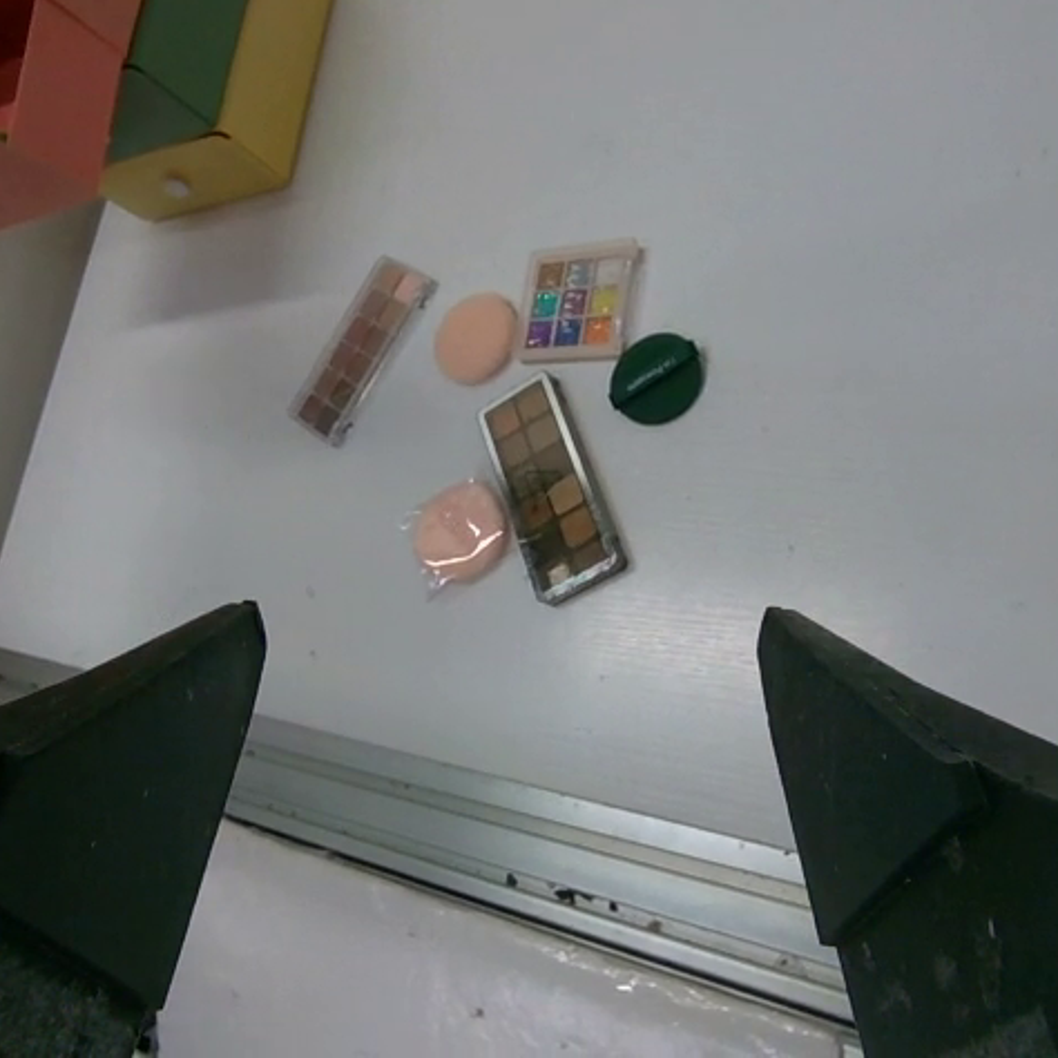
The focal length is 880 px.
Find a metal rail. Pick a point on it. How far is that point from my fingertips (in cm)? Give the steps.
Where the fingertips would meet: pixel (505, 629), depth ~ 14.9 cm
Metal rail: pixel (543, 847), depth ~ 45.1 cm
Ahead = object depth - fingertip depth = 45.1 - 14.9 = 30.2 cm
Right of the fingertips ~ 0.8 cm
Down from the fingertips ~ 15.2 cm
Straight-line distance = sqrt(ahead**2 + right**2 + down**2) = sqrt(30.2**2 + 0.8**2 + 15.2**2) = 33.8 cm
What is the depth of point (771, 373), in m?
0.45
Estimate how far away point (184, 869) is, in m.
0.12
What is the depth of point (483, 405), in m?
0.54
